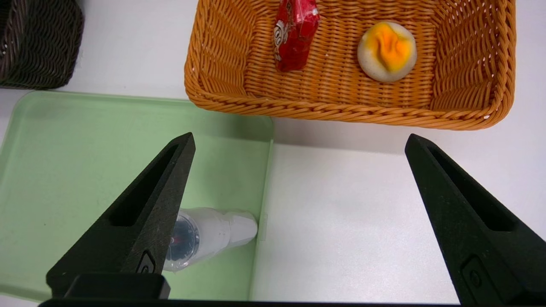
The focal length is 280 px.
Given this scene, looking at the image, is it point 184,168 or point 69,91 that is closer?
point 184,168

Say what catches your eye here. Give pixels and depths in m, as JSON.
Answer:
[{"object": "red drink carton", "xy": [294, 34], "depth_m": 0.264}, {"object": "bun", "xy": [387, 51], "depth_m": 0.291}, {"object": "green tray", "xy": [85, 162], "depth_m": 0.372}, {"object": "white bottle", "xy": [213, 232], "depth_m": 0.194}]

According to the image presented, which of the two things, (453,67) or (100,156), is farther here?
(100,156)

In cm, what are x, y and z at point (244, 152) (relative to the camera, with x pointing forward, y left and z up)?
(34.1, 3.8, 0.3)

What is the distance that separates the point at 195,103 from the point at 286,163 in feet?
0.412

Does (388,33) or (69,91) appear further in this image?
(69,91)

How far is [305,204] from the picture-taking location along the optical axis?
31.9 centimetres

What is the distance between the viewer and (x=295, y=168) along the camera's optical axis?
1.081 feet

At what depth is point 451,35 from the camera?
0.977 ft

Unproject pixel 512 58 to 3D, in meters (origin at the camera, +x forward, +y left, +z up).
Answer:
(0.230, -0.199, 0.082)

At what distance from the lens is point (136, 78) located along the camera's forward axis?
39.1 centimetres

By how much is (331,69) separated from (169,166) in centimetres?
28.4

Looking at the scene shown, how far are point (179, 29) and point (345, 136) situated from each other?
0.282 metres

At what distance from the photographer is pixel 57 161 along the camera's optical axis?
1.243ft

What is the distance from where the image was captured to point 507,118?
307 millimetres

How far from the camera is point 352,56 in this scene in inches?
13.16

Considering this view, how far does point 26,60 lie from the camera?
12.91 inches

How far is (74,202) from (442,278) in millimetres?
450
